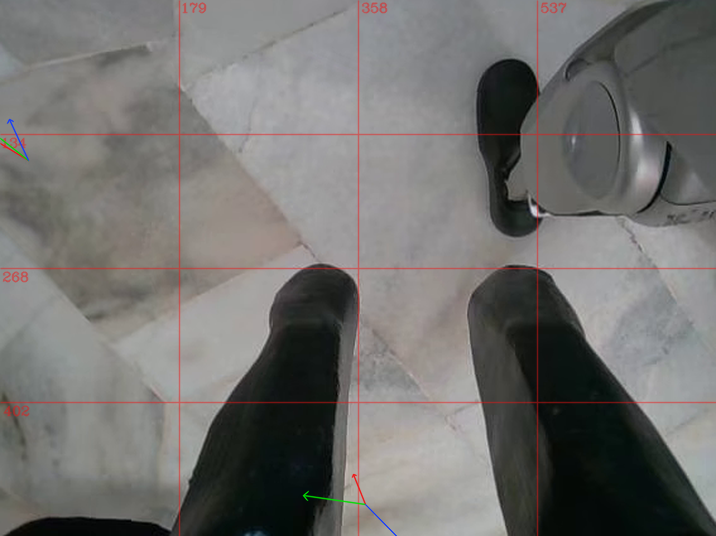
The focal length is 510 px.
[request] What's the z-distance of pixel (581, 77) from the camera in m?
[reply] Roughly 0.243 metres
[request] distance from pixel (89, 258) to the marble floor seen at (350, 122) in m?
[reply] Roughly 0.363 metres
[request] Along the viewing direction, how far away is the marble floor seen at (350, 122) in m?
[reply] Roughly 0.559 metres
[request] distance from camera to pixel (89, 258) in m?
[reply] Roughly 0.631 metres
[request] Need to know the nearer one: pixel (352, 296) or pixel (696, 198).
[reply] Pixel (352, 296)
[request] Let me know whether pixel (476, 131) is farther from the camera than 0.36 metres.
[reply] Yes
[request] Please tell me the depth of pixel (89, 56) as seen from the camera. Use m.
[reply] Roughly 0.565 metres
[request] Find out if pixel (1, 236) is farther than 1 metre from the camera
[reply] No
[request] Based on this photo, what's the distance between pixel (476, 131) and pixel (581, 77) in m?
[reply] Roughly 0.312 metres
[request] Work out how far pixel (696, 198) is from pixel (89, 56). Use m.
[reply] Roughly 0.605 metres
